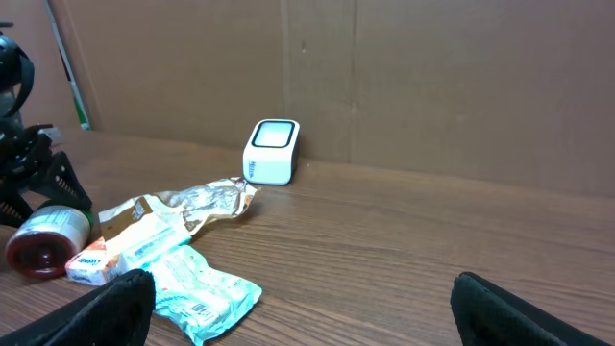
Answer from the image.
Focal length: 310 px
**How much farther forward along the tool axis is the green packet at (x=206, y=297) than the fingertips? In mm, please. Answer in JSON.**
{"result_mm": 147}

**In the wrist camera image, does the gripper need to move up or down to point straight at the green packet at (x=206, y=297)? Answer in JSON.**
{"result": "down"}

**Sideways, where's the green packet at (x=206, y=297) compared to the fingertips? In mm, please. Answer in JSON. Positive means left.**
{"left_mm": 95}

